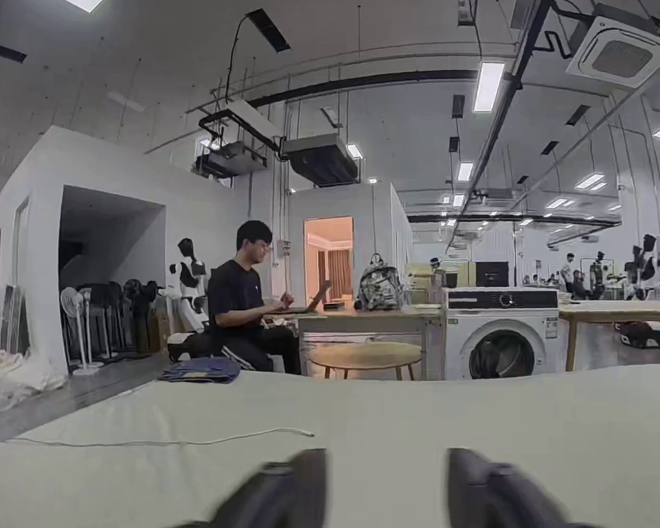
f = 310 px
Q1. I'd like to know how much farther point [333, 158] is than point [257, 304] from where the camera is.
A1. 3.73 m

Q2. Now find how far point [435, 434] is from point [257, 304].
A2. 1.51 m

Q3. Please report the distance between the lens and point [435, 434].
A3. 0.54 m

